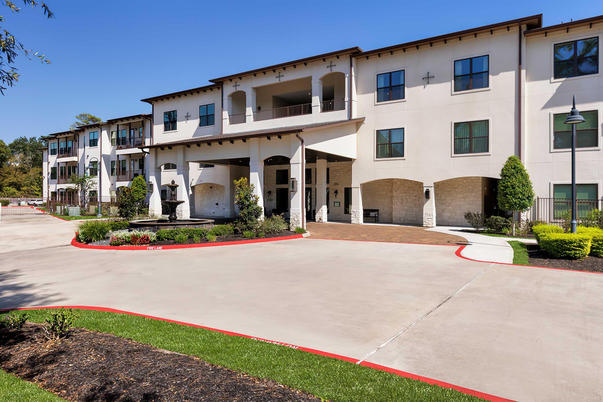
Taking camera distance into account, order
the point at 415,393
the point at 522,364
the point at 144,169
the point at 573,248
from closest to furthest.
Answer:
the point at 415,393 → the point at 522,364 → the point at 573,248 → the point at 144,169

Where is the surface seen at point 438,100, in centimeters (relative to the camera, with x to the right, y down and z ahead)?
(863, -635, 2239)

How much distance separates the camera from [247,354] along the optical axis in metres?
4.52

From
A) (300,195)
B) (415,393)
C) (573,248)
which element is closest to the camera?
(415,393)

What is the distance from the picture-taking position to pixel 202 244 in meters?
15.2

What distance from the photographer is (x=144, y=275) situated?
977cm

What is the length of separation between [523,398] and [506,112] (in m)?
20.7

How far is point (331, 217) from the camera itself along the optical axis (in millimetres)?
28766

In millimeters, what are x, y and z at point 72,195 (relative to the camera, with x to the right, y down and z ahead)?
(-30895, -695, 47781)

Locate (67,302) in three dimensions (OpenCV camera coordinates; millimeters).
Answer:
(-4739, 2060, 7180)

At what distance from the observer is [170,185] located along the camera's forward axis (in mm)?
20688

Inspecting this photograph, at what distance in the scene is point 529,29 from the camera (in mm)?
20531

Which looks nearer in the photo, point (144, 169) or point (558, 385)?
point (558, 385)

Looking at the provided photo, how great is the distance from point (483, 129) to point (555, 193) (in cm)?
523

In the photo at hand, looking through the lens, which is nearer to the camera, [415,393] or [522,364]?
[415,393]

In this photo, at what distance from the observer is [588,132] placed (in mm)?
18859

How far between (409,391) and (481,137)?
822 inches

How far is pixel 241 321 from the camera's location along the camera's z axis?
5984 mm

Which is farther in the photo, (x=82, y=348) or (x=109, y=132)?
(x=109, y=132)

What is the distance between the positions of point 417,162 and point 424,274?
1490 cm

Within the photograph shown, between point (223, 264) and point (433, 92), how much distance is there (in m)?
18.0

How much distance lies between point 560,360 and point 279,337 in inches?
147

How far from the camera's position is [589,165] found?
18734 mm
